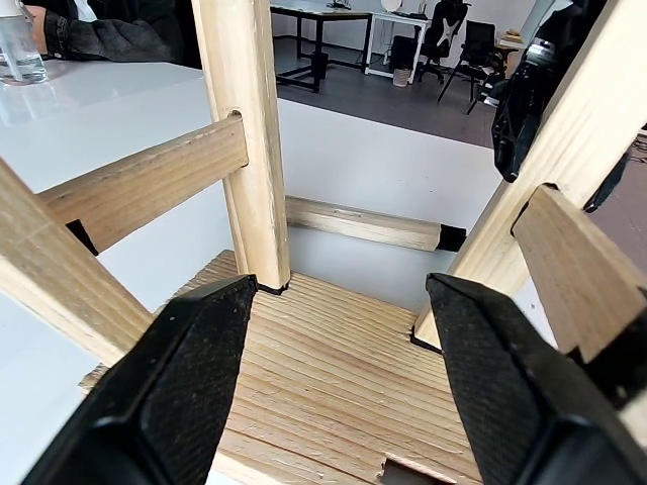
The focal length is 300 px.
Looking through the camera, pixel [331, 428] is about 16.3 cm away.
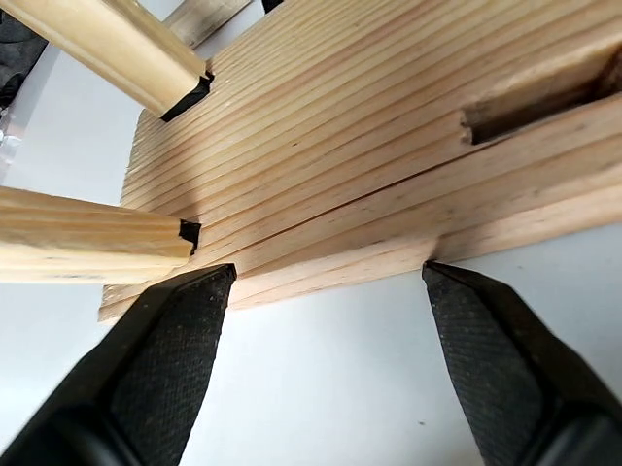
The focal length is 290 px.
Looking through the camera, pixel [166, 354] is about 6.1 cm away.
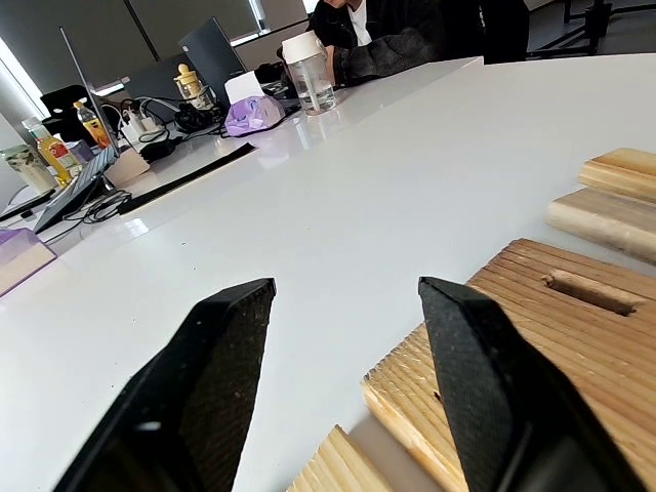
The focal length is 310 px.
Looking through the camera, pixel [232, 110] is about 75.6 cm away.
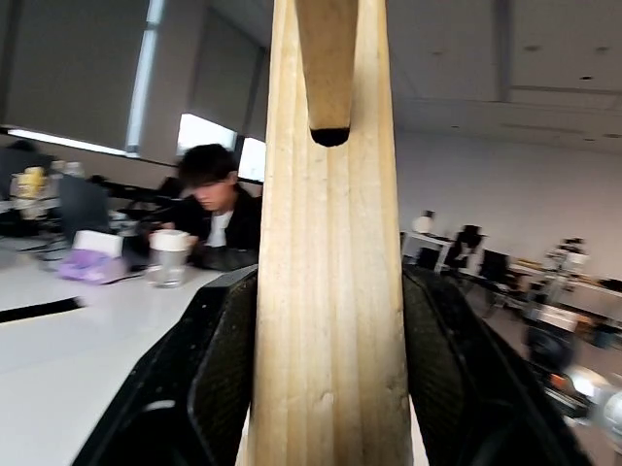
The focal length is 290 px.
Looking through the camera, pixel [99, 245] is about 77.1 cm away.
